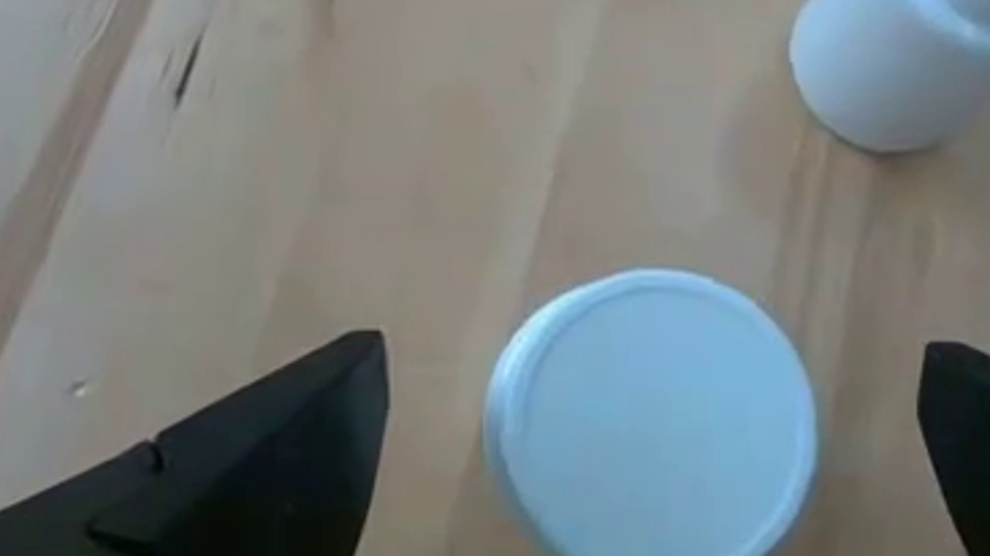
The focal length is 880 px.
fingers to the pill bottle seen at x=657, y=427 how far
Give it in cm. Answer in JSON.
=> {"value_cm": 1.4}
